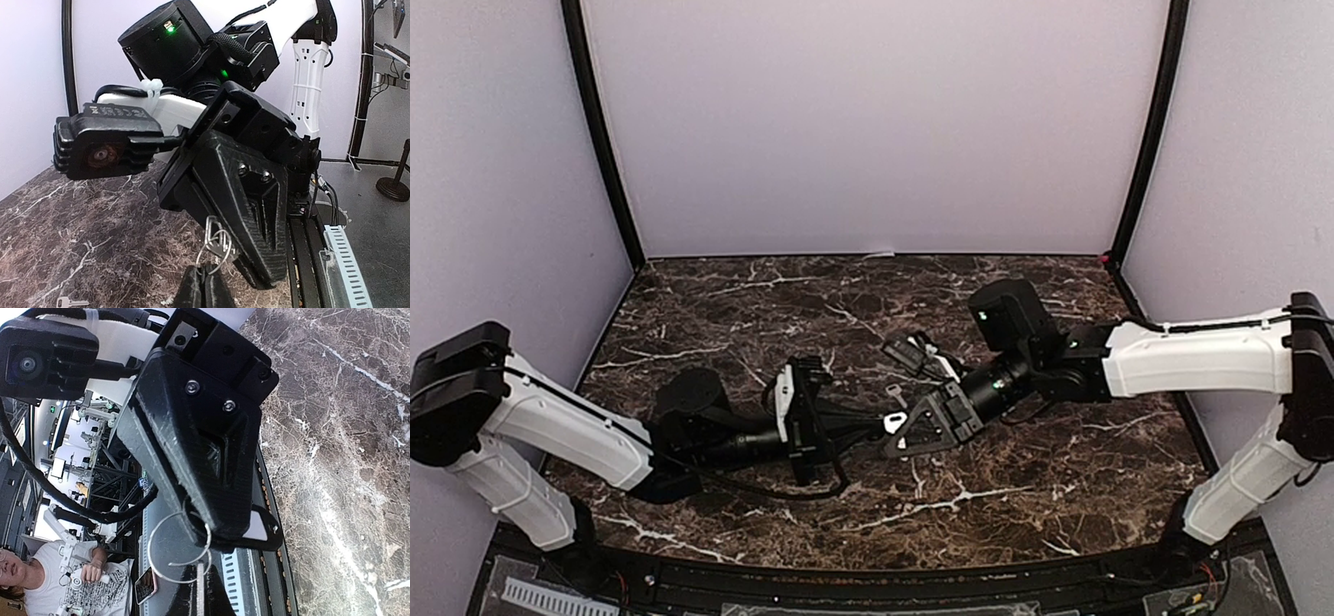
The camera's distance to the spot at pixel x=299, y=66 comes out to 0.380 m.
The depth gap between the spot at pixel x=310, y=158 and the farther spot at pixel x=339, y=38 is 0.107 m.
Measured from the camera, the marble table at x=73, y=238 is 0.349 m away.
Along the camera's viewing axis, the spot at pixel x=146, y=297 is 0.260 m out.
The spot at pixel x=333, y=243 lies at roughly 0.338 m from the camera.
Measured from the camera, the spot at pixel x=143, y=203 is 0.471 m away.
